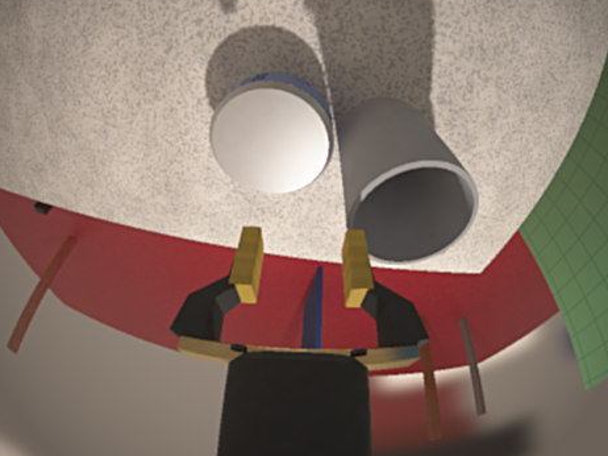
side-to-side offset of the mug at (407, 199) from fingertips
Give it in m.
Right: 0.076 metres.
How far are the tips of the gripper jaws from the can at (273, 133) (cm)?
7.2 centimetres.
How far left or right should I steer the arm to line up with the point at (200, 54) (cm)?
Left: 7.7 centimetres.
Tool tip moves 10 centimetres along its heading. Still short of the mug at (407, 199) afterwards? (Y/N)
N.
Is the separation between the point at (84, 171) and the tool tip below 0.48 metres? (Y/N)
Y.
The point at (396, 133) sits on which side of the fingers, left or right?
Right.
